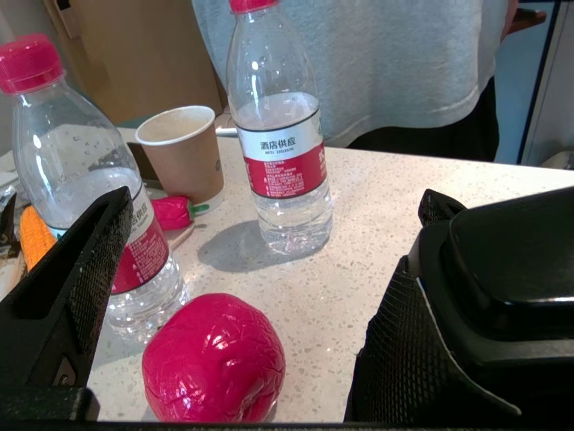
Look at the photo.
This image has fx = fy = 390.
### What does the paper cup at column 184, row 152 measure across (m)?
0.067 m

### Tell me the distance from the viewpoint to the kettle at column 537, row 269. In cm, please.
7.0 cm

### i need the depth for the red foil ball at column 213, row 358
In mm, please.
194 mm

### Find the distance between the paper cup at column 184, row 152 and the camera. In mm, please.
359 mm

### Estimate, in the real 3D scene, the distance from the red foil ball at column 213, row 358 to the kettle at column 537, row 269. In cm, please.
15.4 cm

